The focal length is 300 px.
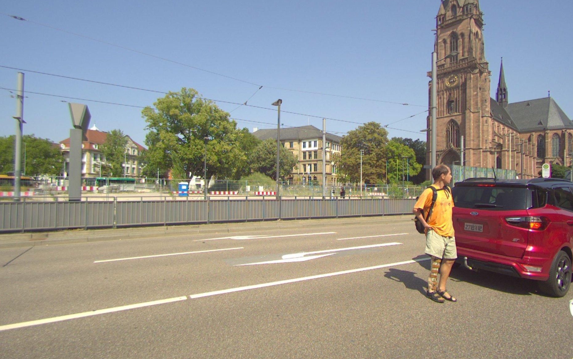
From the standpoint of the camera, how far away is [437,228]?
12.9 ft

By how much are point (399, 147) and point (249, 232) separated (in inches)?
2910

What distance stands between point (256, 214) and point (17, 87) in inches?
594

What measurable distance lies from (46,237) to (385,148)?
252ft

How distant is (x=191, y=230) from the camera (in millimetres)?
9750

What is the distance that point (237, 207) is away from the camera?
1124 centimetres

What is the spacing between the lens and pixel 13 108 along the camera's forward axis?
1618cm

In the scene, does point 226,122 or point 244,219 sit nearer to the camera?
point 244,219

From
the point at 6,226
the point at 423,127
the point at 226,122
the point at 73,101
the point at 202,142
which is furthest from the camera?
the point at 226,122

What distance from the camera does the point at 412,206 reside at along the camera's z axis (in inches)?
158

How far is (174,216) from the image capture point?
1015cm

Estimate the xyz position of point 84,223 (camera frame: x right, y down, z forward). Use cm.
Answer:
(-582, 122, 884)

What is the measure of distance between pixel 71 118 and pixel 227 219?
5.65 m

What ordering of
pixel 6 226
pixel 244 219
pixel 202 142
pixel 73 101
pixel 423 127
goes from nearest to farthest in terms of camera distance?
pixel 6 226, pixel 73 101, pixel 244 219, pixel 423 127, pixel 202 142

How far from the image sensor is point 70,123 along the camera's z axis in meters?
8.97

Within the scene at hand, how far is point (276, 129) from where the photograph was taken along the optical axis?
1214 cm

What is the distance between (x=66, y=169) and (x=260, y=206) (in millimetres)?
6159

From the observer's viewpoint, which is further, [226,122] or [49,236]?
[226,122]

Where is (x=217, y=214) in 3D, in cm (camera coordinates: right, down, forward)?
(-243, 118, 1086)

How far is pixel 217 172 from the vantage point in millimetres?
64943

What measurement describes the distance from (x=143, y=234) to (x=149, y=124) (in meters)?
57.7

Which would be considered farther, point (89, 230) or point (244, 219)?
point (244, 219)

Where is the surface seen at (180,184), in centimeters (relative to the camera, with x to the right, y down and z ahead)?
(-1617, 76, 4678)
